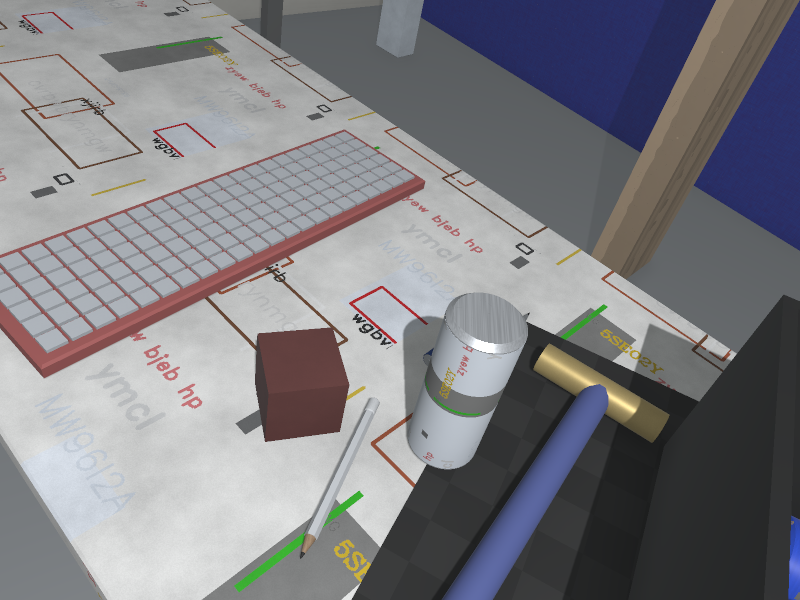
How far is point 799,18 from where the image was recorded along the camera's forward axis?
7.231 ft

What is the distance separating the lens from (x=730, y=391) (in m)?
0.431

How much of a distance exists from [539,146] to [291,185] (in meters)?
2.177

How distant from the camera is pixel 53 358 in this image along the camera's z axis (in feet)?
1.544

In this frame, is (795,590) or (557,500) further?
(557,500)

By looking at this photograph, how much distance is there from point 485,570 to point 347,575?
86 millimetres

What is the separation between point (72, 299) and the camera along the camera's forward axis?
0.512m

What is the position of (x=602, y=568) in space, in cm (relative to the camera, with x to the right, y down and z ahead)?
(13.7, 18.2, 44.5)

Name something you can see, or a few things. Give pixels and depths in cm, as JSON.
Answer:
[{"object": "hammer", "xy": [551, 468], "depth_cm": 46.6}, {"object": "can", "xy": [465, 378], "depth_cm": 40.8}]

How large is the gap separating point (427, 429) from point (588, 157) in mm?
2451

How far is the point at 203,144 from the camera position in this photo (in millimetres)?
732

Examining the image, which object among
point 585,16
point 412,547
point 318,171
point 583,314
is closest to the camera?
point 412,547

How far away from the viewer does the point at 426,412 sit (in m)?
0.449

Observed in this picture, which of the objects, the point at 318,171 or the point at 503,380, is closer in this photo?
the point at 503,380

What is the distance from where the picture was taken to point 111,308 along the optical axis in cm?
51.2

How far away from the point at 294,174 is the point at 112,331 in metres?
0.272

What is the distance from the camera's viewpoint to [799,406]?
1.470 feet

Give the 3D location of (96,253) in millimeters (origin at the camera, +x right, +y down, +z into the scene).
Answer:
(-256, -39, 554)
